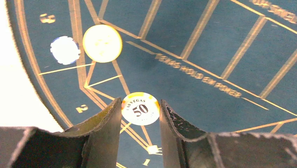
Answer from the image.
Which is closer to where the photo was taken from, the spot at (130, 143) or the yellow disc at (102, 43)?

the yellow disc at (102, 43)

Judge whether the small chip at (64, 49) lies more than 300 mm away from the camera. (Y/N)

N

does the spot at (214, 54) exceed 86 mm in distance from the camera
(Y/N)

Y

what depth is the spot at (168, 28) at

about 196 mm

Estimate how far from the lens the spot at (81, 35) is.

about 211 mm

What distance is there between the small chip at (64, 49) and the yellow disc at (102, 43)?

about 61 mm

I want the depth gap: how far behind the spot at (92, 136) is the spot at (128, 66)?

about 155 mm

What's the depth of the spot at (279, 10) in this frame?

about 176 mm

